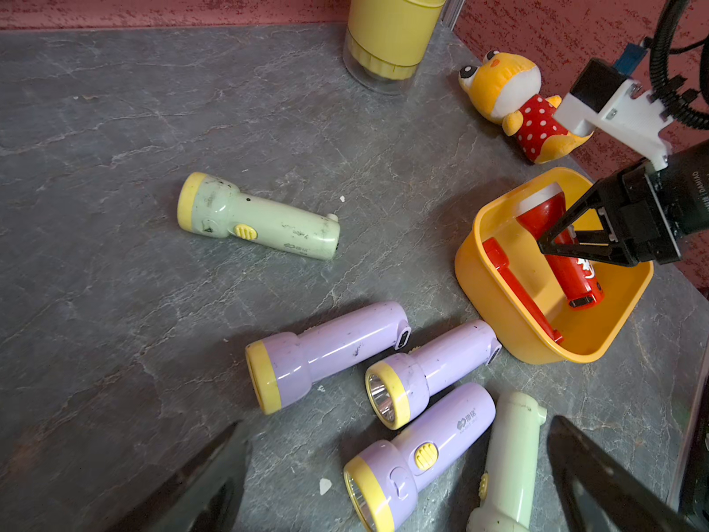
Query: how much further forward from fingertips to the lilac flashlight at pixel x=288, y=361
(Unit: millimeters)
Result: Approx. 83 mm.
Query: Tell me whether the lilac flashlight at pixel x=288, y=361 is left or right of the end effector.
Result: Left.
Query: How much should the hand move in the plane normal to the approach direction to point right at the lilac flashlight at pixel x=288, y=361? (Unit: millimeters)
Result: 71 mm left and 51 mm down.
